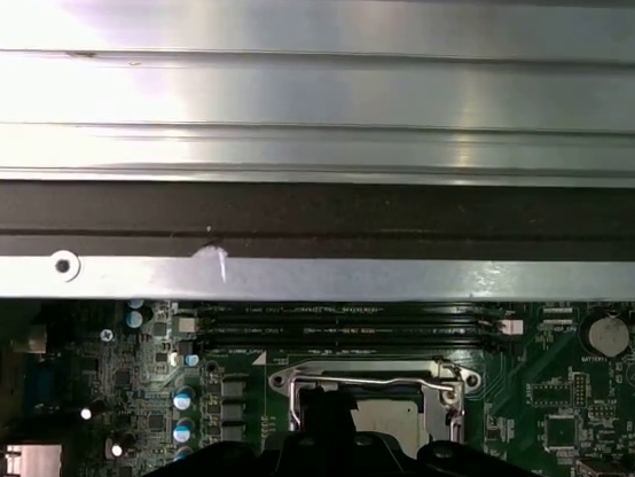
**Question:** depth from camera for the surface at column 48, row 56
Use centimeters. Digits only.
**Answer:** 23.7

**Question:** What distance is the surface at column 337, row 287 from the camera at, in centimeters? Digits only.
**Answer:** 7.2

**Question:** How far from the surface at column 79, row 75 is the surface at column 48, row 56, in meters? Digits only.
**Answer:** 0.019

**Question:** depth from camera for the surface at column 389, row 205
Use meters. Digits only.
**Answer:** 0.072

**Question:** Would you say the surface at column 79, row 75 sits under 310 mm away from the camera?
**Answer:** yes

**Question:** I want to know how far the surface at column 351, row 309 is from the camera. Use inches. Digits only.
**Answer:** 8.6

